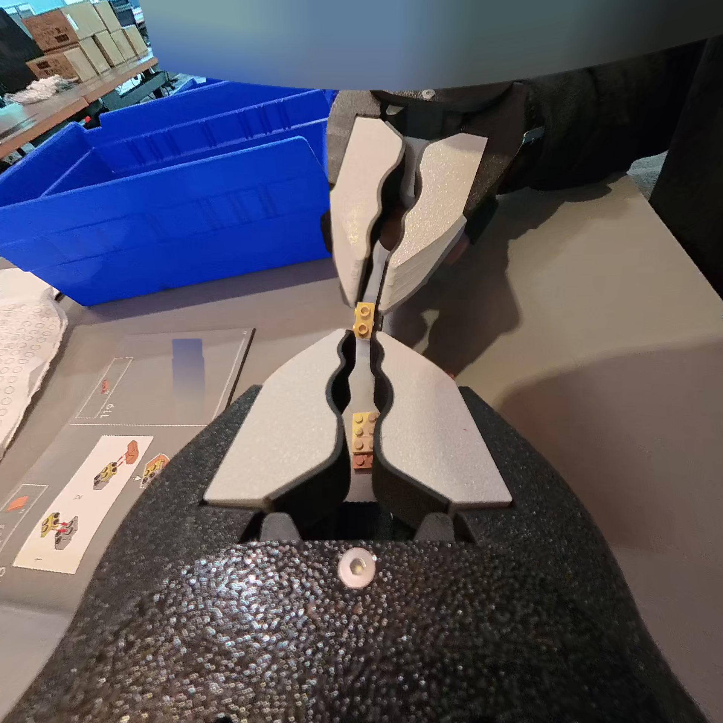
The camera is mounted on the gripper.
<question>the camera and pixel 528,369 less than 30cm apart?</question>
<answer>Yes.</answer>
